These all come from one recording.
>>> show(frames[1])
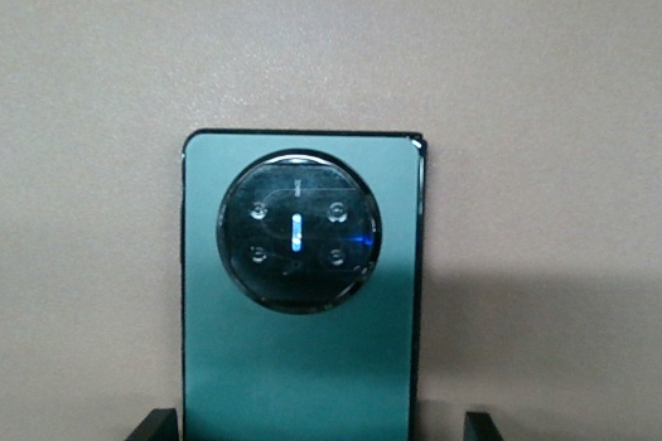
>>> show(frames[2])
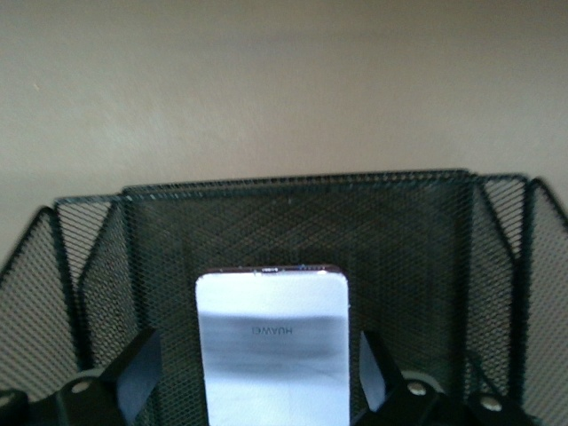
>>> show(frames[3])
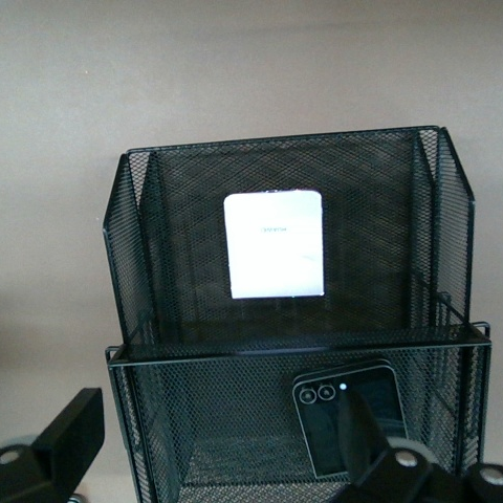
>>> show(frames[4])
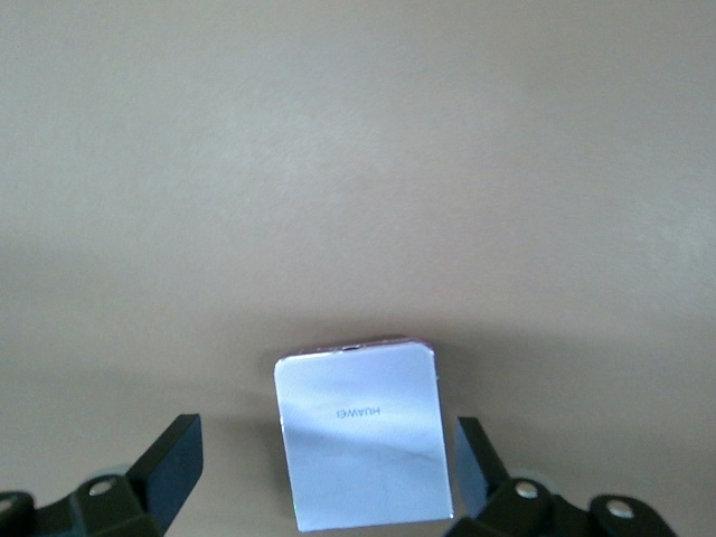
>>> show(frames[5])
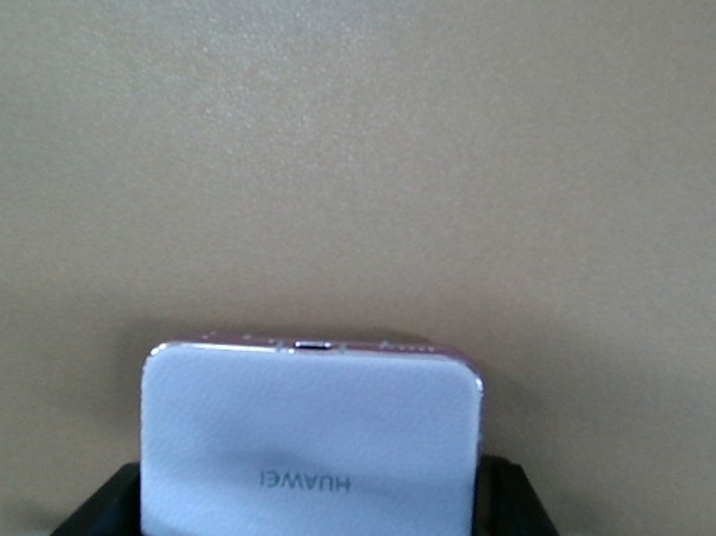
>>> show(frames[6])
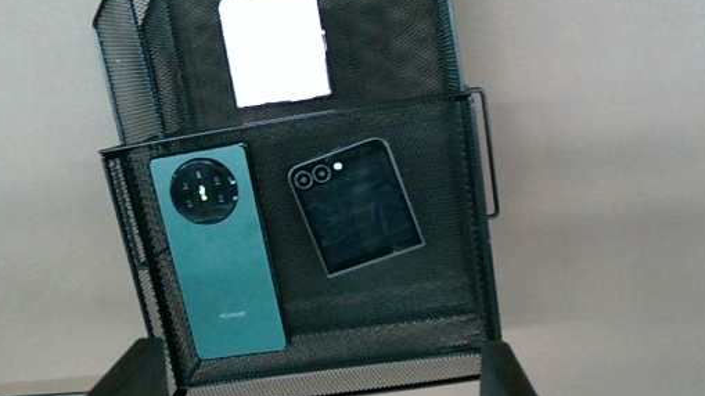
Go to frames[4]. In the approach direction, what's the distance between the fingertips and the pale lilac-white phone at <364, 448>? Along the tool axis, the pale lilac-white phone at <364, 448> sits beyond the tool tip by 0.6 inches.
